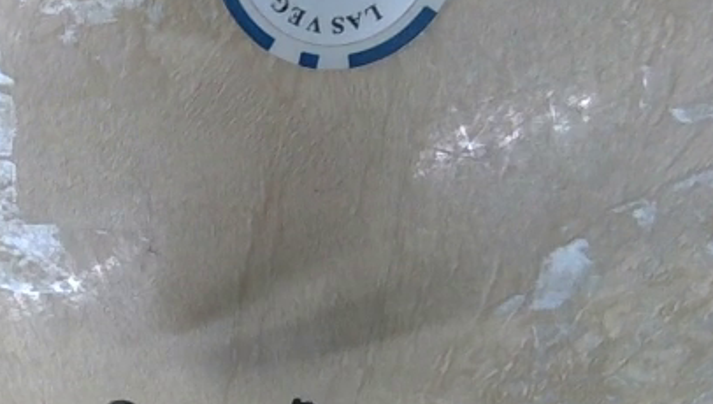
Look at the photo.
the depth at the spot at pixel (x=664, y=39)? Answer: 5.5 inches
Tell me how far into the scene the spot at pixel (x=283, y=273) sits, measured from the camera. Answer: 6.0 inches
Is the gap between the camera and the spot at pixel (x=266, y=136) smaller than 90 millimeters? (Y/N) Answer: N
